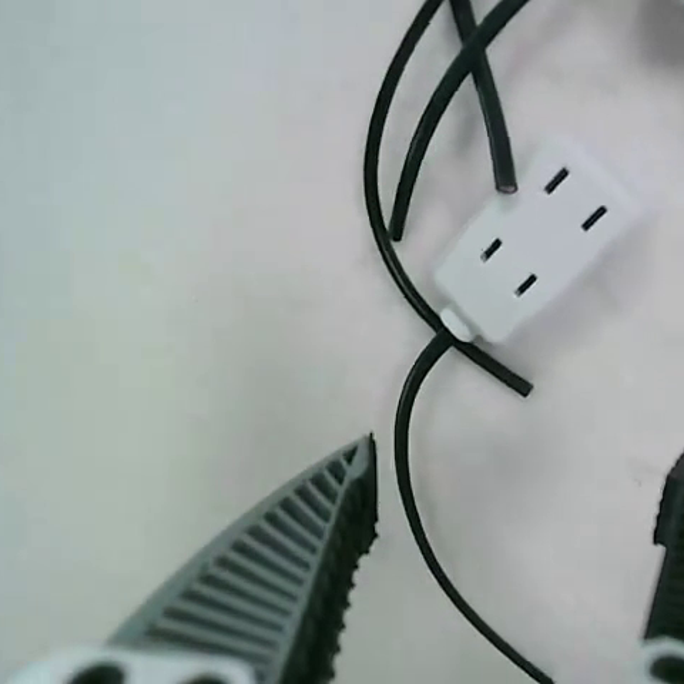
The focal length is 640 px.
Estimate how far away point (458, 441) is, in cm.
19.2
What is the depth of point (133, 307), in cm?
23.1
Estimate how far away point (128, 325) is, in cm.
23.4
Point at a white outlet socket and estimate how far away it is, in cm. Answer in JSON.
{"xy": [536, 240], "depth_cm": 16.0}
